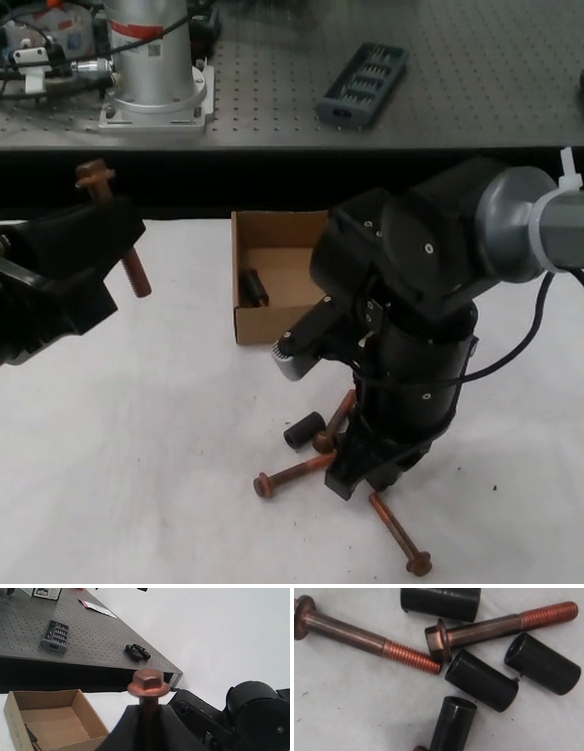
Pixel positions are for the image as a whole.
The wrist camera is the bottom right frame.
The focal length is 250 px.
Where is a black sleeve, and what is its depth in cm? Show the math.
Position in the image: (453, 731)
Opposite edges: (435, 726), (466, 736)
Size in the image = √((466 − 435)² + (736 − 726)²) = 33 px
True size ≈ 1.6 cm
Depth = focal length × true size / size in the image = 250 × 1.6 / 33 = 12.1 cm
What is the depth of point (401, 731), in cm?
14.0
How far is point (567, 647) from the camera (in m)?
0.132
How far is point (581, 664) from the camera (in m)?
0.135
